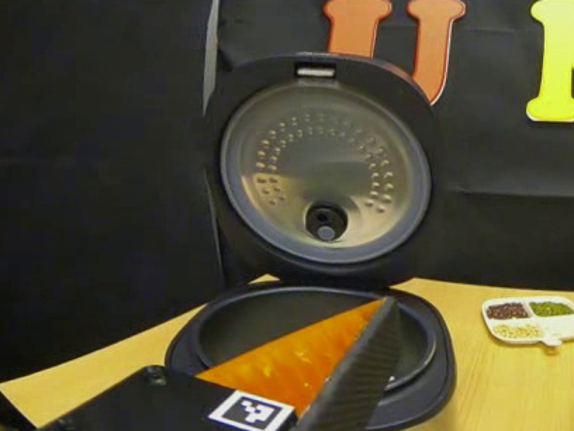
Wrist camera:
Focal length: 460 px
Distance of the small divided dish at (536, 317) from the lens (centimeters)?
About 56.5 centimeters from the camera.
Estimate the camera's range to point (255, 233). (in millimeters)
I'd estimate 443 millimeters.
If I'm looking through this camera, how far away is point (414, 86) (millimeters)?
Approximately 319 millimeters.
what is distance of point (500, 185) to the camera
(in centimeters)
Maybe 74.3 centimeters.
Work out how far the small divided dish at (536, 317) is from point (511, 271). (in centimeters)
Looks like 21.9 centimeters.
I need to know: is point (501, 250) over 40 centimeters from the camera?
yes
